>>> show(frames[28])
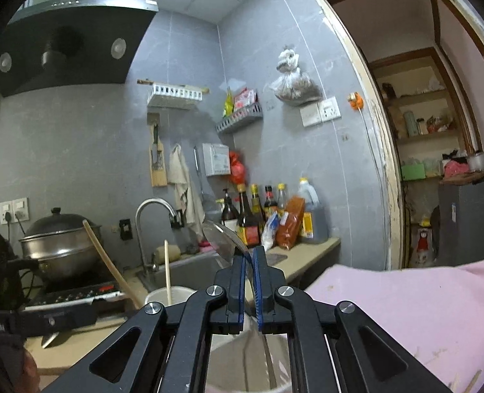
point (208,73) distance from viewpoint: 103.6 cm
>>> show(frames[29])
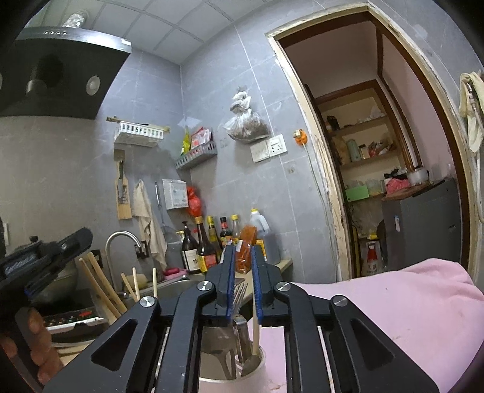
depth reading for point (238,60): 89.2 cm
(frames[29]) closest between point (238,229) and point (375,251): point (238,229)
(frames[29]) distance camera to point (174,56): 111.3 cm
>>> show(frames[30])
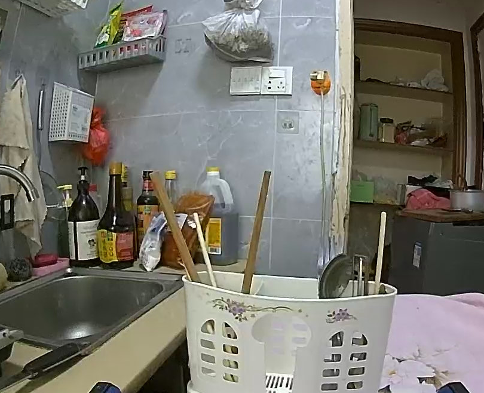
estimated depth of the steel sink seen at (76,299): 80.2 cm
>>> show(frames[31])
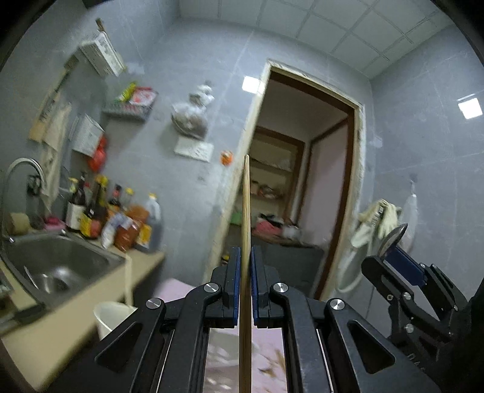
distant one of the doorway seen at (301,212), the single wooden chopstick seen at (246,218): the doorway
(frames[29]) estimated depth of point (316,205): 71.5 cm
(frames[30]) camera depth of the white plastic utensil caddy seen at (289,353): 27.1 cm
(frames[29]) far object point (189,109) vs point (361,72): point (361,72)
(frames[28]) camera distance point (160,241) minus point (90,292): 48.2 cm
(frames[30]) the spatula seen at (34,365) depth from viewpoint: 31.7 cm
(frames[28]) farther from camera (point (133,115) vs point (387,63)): point (387,63)
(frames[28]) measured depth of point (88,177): 61.3 cm
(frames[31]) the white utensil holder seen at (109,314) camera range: 15.0 cm
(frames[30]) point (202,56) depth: 103.8 cm
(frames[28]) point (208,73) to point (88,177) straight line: 88.8 cm
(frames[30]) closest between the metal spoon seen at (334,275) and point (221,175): the metal spoon seen at (334,275)
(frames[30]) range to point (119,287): 80.0 cm
